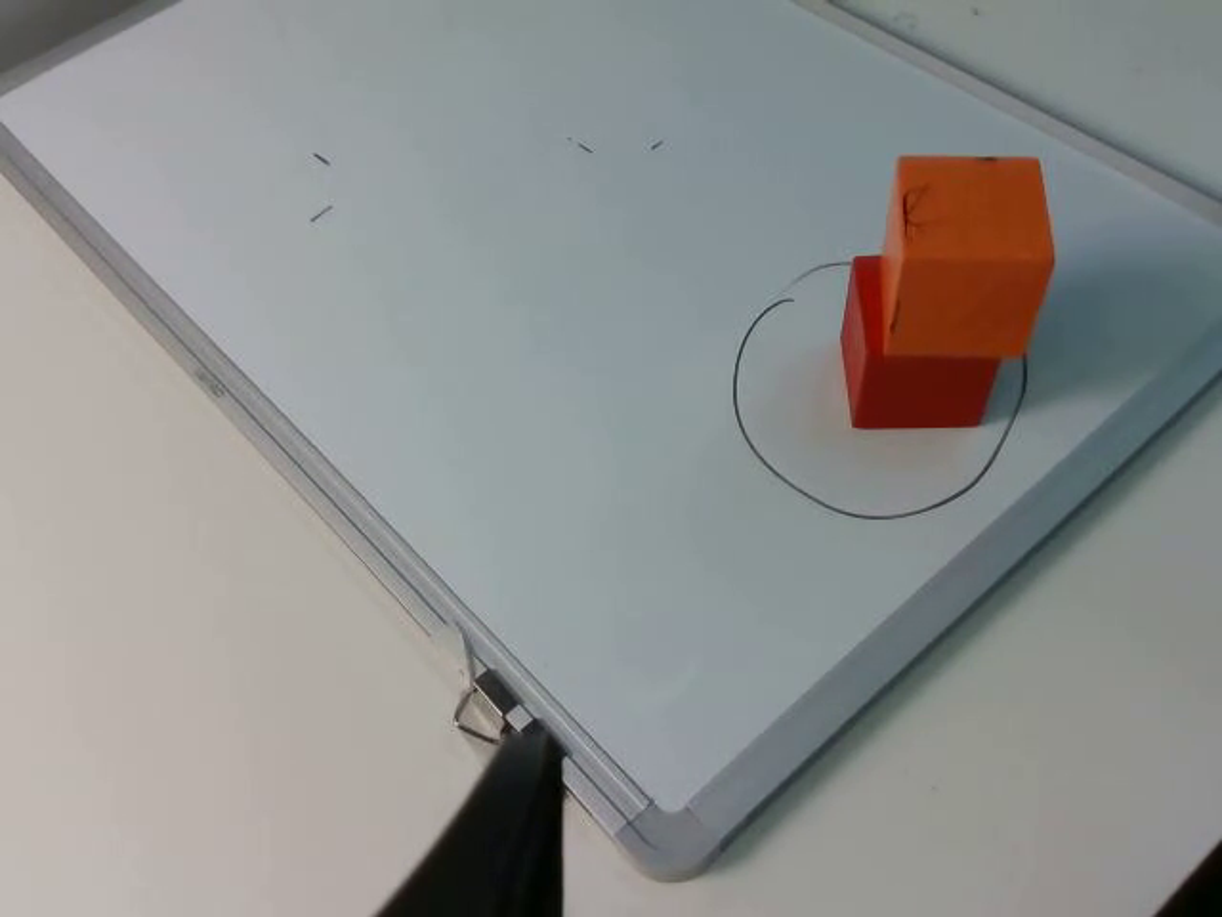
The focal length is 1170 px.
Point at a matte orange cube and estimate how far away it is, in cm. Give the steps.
Location: (969, 228)
Edges: (968, 157), (968, 356)
Size in the image = 356 - 157 = 199 px
Real size: about 7.0 cm
Depth = focal length * real size / size in the image = 1170 * 7.0 / 199 = 41.2 cm
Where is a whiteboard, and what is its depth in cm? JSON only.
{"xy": [482, 237], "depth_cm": 56.7}
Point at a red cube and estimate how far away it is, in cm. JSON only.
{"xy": [898, 392], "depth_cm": 45.9}
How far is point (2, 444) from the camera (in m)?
0.525
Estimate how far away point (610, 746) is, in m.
0.412
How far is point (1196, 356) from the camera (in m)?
0.493
